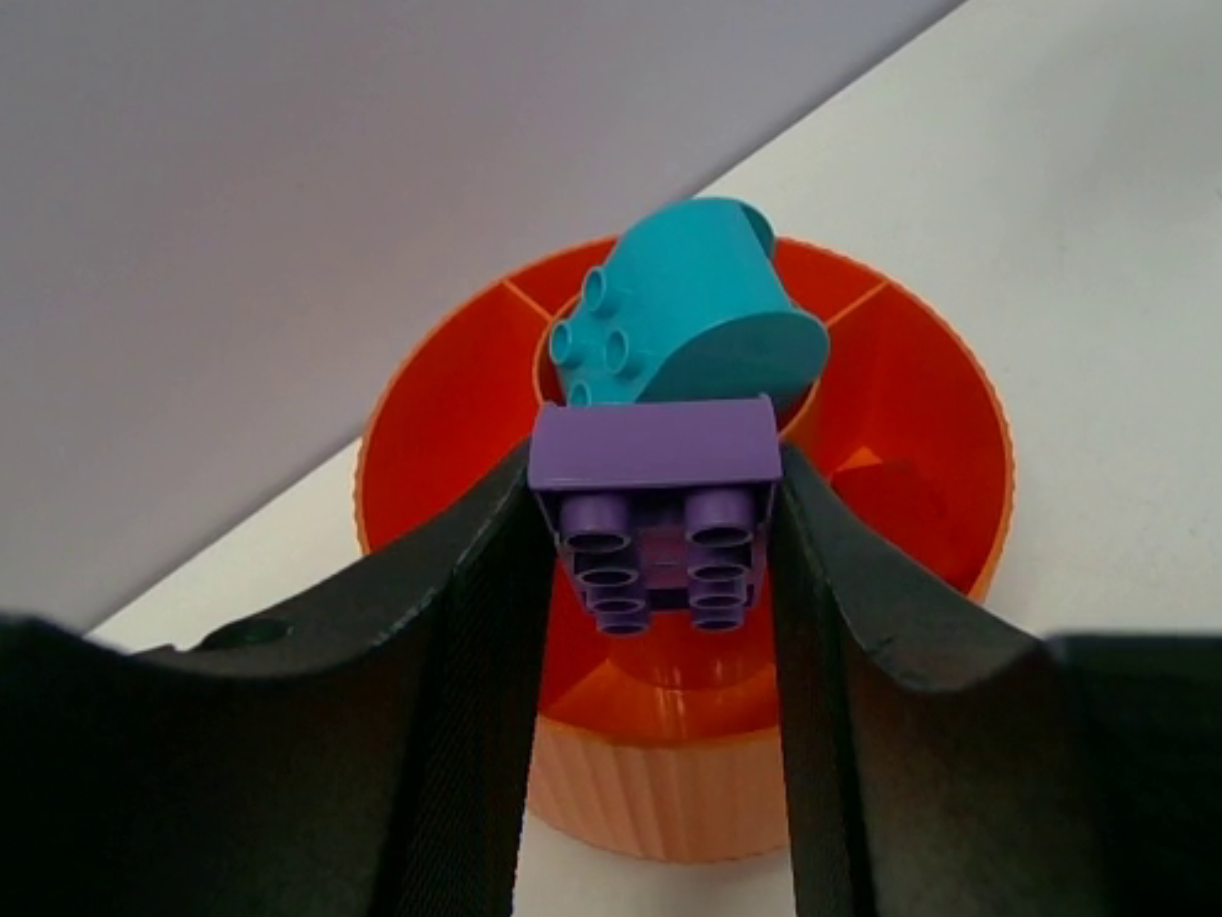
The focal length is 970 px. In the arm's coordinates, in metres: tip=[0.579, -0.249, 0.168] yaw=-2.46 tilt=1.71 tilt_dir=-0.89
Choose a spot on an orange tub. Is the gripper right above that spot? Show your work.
Orange tub: pixel (659, 750)
Where the gripper would land: (709, 828)
Error right in the image ≈ -0.003 m
Error up in the image ≈ -0.022 m (as if seen from straight overhead; perspective puts the point's pixel above the landing spot)
Image right, in the arm's axes = (cos(yaw), sin(yaw)) = (cos(-2.46), sin(-2.46)) = (-0.777, -0.630)
Image up, in the arm's axes = (-sin(yaw), cos(yaw)) = (0.630, -0.777)
Move = error right × image right + error up × image up = -0.003 × (-0.777, -0.630) + (-0.022) × (0.630, -0.777) = (-0.012, 0.019) m
Target = tip + move = (0.579, -0.249) + (-0.012, 0.019) = (0.567, -0.230) m
Distance to move = √((-0.012)² + 0.019²) = 0.022 m
Lined up (within 0.02 m)? 0.022 ≥ 0.02, so no
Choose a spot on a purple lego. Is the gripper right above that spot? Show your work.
Purple lego: pixel (659, 491)
Where the gripper would land: (709, 828)
Error right in the image ≈ 0.003 m
Error up in the image ≈ -0.022 m (as if seen from straight overhead; perspective puts the point's pixel above the landing spot)
Image right, in the arm's axes = (cos(yaw), sin(yaw)) = (cos(-2.46), sin(-2.46)) = (-0.777, -0.630)
Image up, in the arm's axes = (-sin(yaw), cos(yaw)) = (0.630, -0.777)
Move = error right × image right + error up × image up = 0.003 × (-0.777, -0.630) + (-0.022) × (0.630, -0.777) = (-0.016, 0.015) m
Target = tip + move = (0.579, -0.249) + (-0.016, 0.015) = (0.563, -0.234) m
Distance to move = √((-0.016)² + 0.015²) = 0.022 m
Lined up (within 0.02 m)? 0.022 ≥ 0.02, so no
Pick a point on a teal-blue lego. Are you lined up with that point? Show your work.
Teal-blue lego: pixel (686, 314)
Where the gripper would land: (709, 828)
Error right in the image ≈ 0.003 m
Error up in the image ≈ 0.037 m
Image right, in the arm's axes = (cos(yaw), sin(yaw)) = (cos(-2.46), sin(-2.46)) = (-0.777, -0.630)
Image up, in the arm's axes = (-sin(yaw), cos(yaw)) = (0.630, -0.777)
Move = error right × image right + error up × image up = 0.003 × (-0.777, -0.630) + 0.037 × (0.630, -0.777) = (0.021, -0.031) m
Target = tip + move = (0.579, -0.249) + (0.021, -0.031) = (0.600, -0.280) m
Distance to move = √(0.021² + (-0.031)²) = 0.037 m
Lined up (within 0.02 m)? 0.037 ≥ 0.02, so no
